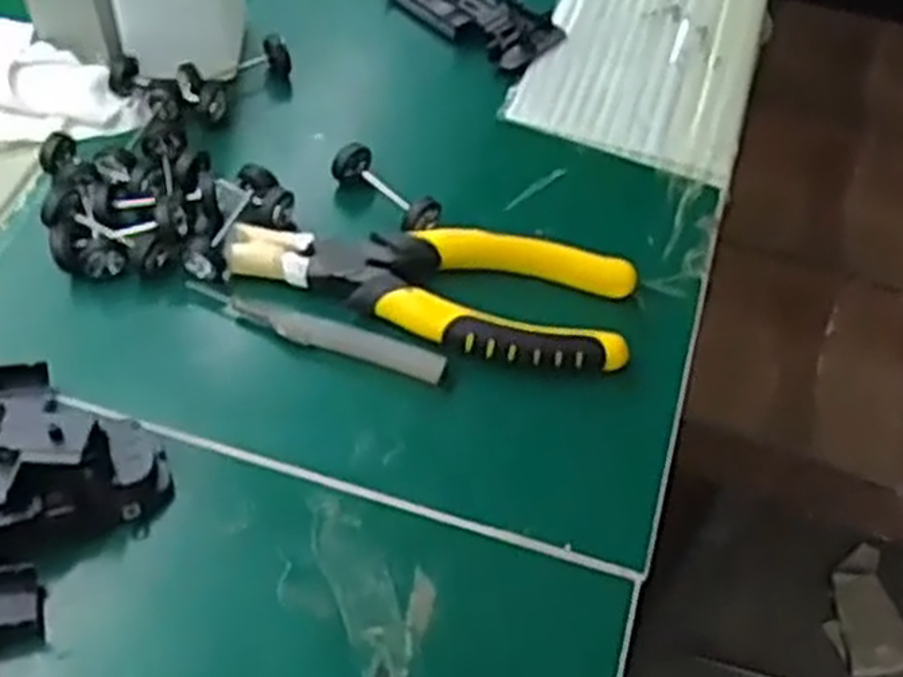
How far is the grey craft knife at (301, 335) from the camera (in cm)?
42.6
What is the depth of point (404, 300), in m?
0.431
